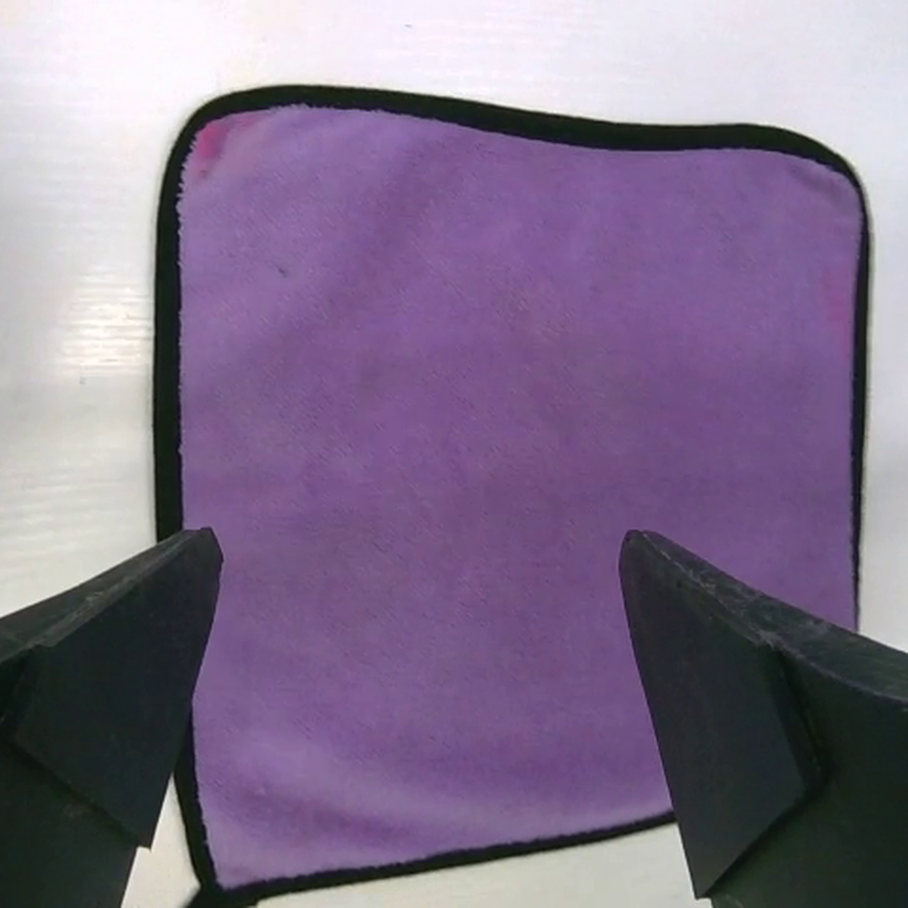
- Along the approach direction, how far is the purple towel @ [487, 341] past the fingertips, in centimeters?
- 12.4 cm
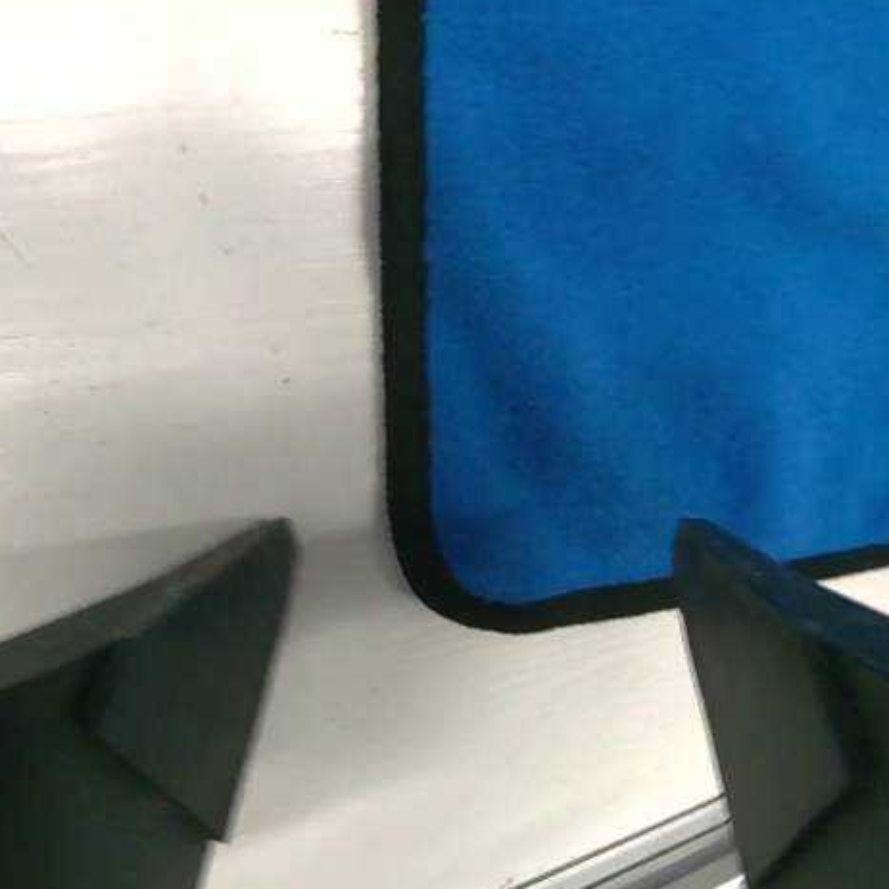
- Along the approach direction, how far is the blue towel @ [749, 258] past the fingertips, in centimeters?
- 6.4 cm
